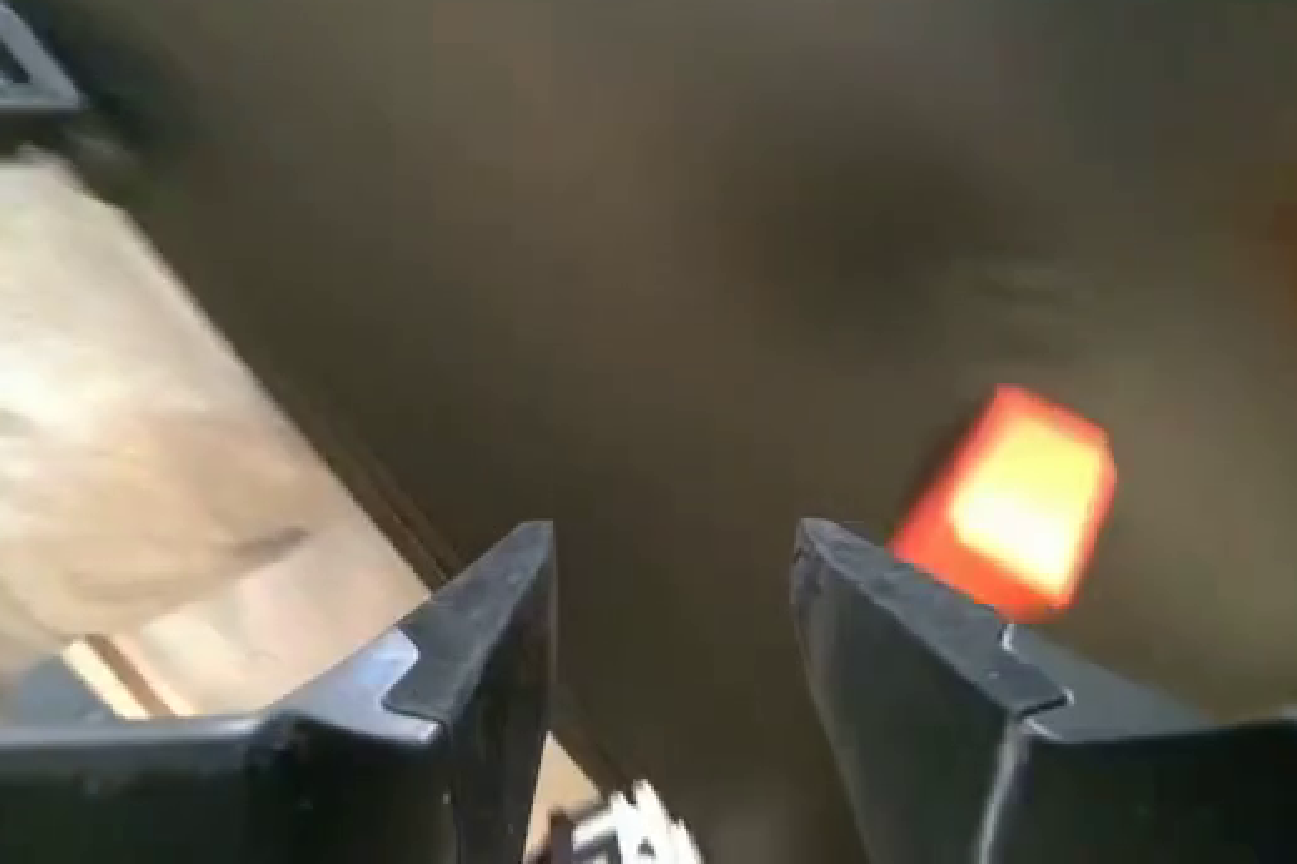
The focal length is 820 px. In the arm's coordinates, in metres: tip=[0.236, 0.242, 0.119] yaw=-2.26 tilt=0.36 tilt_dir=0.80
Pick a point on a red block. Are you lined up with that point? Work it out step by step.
Red block: at (1015, 504)
Going straight down, the gripper lands at: (816, 333)
Gap right in the image ≈ 0.055 m
Gap up in the image ≈ -0.035 m
Image right, in the arm's axes = (cos(yaw), sin(yaw)) = (cos(-2.26), sin(-2.26)) = (-0.636, -0.772)
Image up, in the arm's axes = (-sin(yaw), cos(yaw)) = (0.772, -0.636)
Move = gap right × image right + gap up × image up = 0.055 × (-0.636, -0.772) + (-0.035) × (0.772, -0.636) = (-0.062, -0.020) m
Target = tip + move = (0.236, 0.242) + (-0.062, -0.020) = (0.174, 0.222) m
Length of the move = √((-0.062)² + (-0.020)²) = 0.065 m
Lined up (within 0.02 m)? 0.065 ≥ 0.02, so no
